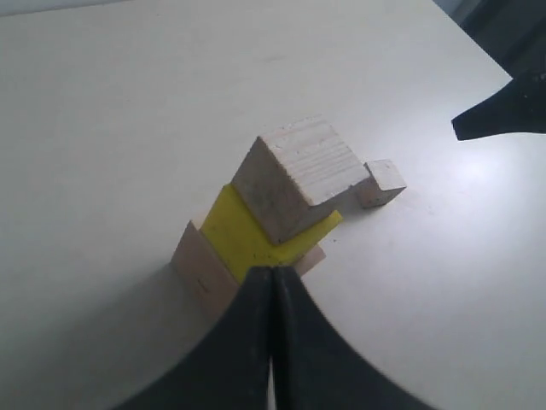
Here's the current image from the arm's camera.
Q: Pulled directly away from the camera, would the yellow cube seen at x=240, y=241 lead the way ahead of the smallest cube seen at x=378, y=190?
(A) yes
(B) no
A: (B)
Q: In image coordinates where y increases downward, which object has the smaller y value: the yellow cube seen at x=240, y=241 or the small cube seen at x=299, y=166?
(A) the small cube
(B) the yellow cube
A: (A)
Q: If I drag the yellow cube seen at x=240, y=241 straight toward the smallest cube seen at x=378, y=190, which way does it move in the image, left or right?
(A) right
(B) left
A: (A)
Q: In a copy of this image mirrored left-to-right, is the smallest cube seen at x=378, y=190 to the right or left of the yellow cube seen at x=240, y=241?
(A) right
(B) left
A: (B)
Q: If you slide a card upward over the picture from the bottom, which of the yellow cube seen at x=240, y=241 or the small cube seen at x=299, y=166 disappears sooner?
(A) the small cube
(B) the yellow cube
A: (B)
